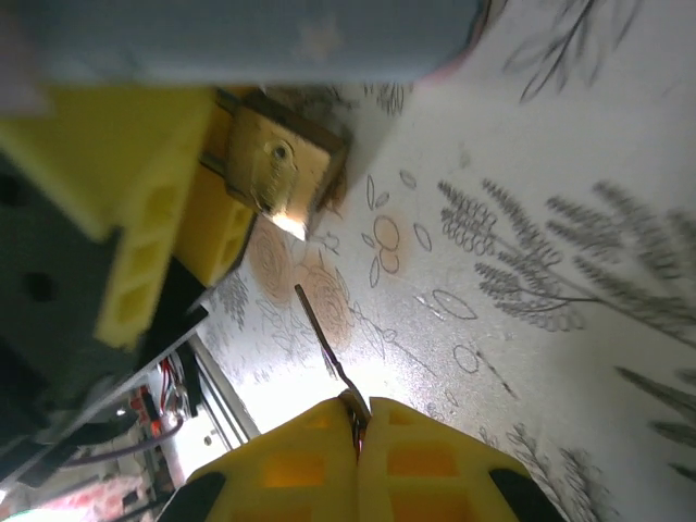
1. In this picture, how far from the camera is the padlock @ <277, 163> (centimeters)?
Around 9.8 cm.
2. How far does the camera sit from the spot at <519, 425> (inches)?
Its depth is about 3.1 in.
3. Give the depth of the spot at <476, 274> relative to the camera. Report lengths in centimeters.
Close to 7.8 cm.
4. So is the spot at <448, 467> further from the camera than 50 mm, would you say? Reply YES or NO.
YES
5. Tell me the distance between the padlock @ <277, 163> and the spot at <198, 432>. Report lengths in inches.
They're about 15.4 in apart.
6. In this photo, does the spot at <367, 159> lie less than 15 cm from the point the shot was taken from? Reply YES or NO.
YES
